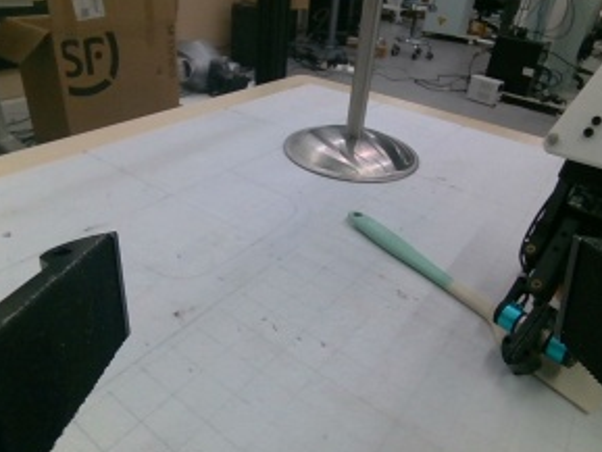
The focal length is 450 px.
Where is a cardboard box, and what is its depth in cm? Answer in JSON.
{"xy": [92, 53], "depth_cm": 155.3}
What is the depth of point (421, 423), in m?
0.225
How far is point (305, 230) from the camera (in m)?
0.368
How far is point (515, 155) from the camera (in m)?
0.552
